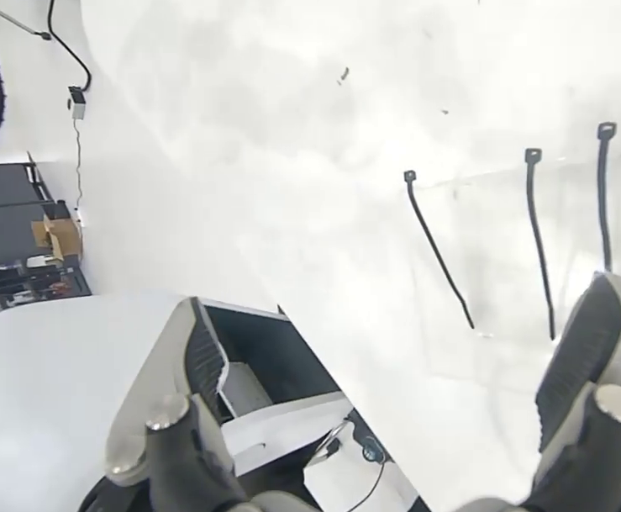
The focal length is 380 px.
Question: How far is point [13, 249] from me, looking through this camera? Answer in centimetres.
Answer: about 440.9 centimetres

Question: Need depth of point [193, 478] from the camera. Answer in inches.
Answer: about 2.8 inches

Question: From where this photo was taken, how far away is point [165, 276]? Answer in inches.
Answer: about 113.4 inches

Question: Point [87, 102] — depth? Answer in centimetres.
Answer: about 310.6 centimetres

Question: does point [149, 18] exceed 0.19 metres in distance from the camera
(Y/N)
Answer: Y

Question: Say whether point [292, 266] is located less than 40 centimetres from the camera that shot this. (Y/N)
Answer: Y

